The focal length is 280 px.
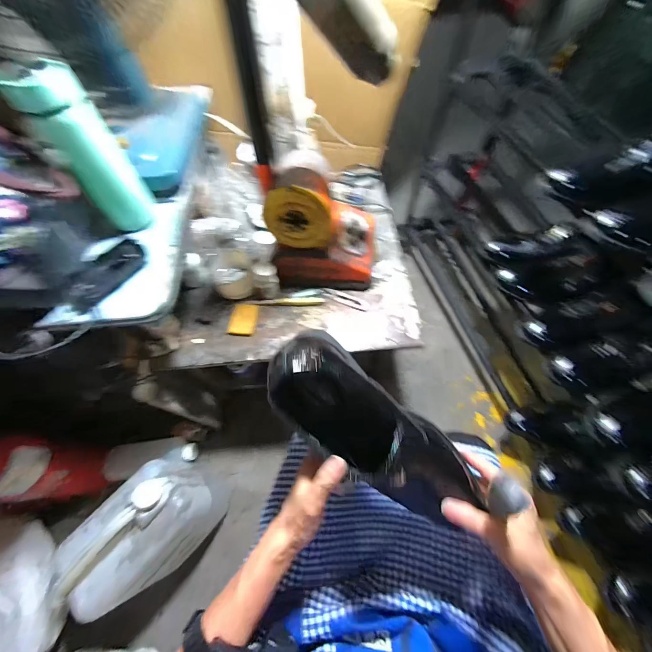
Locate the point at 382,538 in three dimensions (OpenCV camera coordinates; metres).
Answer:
(0.080, 0.299, 0.398)

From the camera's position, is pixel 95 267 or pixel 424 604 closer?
pixel 424 604

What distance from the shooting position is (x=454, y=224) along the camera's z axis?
3.455ft

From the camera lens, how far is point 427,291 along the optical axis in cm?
108.4

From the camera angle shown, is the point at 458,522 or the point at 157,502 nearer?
the point at 458,522

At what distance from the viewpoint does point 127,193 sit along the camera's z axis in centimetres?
42.7

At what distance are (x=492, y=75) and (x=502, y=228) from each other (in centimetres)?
42.3

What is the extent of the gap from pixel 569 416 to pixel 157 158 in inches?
41.30

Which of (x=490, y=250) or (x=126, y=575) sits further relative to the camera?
(x=490, y=250)

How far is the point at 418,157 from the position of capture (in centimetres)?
89.7

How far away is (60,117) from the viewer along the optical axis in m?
0.330

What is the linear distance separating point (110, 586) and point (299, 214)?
2.374ft

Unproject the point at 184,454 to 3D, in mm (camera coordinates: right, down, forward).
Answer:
(-387, 349, 769)

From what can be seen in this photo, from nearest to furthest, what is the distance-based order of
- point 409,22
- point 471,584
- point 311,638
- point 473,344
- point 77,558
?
point 311,638
point 471,584
point 77,558
point 409,22
point 473,344

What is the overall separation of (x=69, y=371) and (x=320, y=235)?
2.019ft

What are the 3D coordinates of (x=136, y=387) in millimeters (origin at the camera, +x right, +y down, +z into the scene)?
(-352, 115, 524)

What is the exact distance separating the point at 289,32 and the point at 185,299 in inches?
22.84

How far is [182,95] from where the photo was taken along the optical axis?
55.4cm

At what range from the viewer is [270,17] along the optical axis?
0.535 metres

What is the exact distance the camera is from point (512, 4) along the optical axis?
23.08 inches

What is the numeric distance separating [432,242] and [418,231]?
0.076 meters

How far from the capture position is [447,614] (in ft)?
1.085

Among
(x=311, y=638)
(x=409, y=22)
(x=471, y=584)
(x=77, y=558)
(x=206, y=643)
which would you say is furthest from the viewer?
(x=409, y=22)
